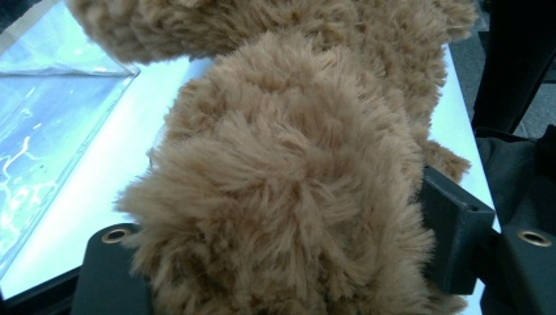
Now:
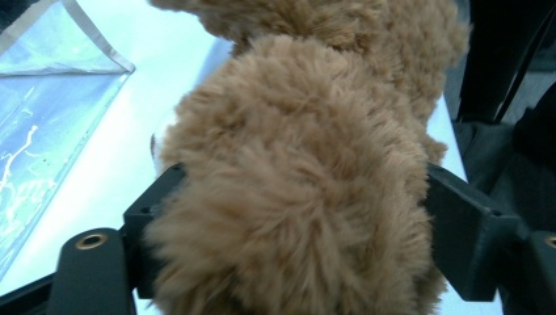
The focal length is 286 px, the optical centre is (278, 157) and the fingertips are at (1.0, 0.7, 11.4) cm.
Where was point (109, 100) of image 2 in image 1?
[112, 104]
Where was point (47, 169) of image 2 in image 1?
[45, 175]
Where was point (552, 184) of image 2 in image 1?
out of view
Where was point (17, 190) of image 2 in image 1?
[13, 194]
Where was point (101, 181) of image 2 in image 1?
[101, 189]
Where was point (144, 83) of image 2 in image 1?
[149, 87]
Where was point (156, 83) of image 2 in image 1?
[161, 88]
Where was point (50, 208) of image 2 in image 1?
[48, 213]
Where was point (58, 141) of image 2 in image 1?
[58, 144]
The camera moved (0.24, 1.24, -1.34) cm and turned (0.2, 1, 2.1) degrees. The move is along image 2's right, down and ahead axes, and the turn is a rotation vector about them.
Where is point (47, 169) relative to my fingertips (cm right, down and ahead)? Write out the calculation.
In image 1: (45, 175)
Lens distortion: small
Corrected for the turn = (45, 175) rotated by (-0.2, -1, -2.1) degrees = (37, 185)
Parallax in y = 185 - 169 = 16 px
Pixels from centre = 185 - 157 = 28 px
Depth = (focal length * move down - pixels from centre * move ahead) / parallax = (286 * 1.24 - 28 * (-1.34)) / 16 = (354.64 - (-37.52)) / 16 = 392.16 / 16 = 24.5 cm
Right of the camera ≈ -20.0 cm
Down from the camera ≈ 1.1 cm
From the fingertips = (right, down, depth) - fingertips = (-20.0, 1.1, 24.5) - (1.0, 0.7, 11.4) = (-21.0, 0.4, 13.1) cm
If I closed now, would that point be between the fingertips? no
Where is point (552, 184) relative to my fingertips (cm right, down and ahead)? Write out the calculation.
In image 1: out of view, so can't triangulate
Depth by eye ≈ 22.9 cm
Right of the camera ≈ 22.2 cm
Down from the camera ≈ 2.2 cm
From the fingertips = (right, down, depth) - fingertips = (22.2, 2.2, 22.9) - (1.0, 0.7, 11.4) = (21.2, 1.5, 11.5) cm
If I closed now, would that point be between the fingertips? no
